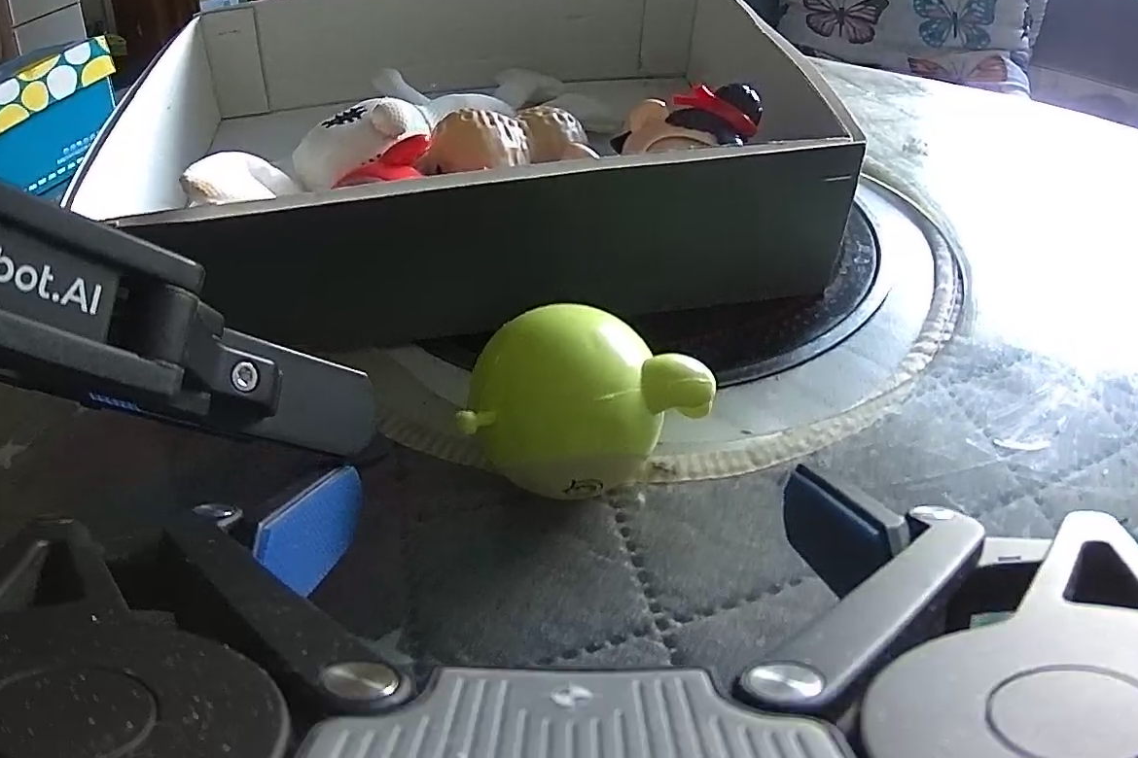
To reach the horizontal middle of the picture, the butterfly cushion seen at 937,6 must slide left.
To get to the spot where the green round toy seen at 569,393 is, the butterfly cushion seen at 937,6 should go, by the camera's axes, 78.0 cm left, 64.7 cm down and 117.2 cm back.
